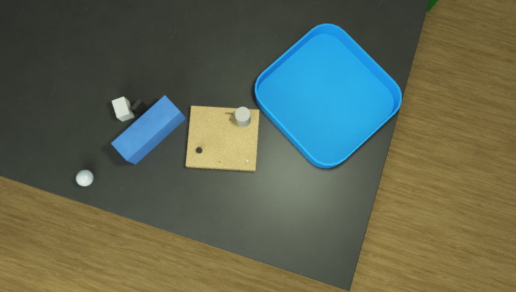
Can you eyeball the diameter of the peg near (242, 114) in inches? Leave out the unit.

1.4

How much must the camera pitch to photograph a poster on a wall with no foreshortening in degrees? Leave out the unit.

81

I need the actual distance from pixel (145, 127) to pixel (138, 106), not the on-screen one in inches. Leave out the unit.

2.9

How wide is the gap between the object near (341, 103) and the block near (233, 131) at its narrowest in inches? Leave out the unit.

0.3

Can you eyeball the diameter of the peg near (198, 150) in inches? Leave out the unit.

0.6

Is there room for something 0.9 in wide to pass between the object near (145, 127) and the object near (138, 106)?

yep

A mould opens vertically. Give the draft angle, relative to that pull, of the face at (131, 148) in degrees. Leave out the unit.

90

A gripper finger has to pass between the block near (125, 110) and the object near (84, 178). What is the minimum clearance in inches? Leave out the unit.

5.8

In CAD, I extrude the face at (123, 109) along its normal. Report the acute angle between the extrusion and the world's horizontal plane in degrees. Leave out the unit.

90

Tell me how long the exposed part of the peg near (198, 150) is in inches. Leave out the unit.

0.3

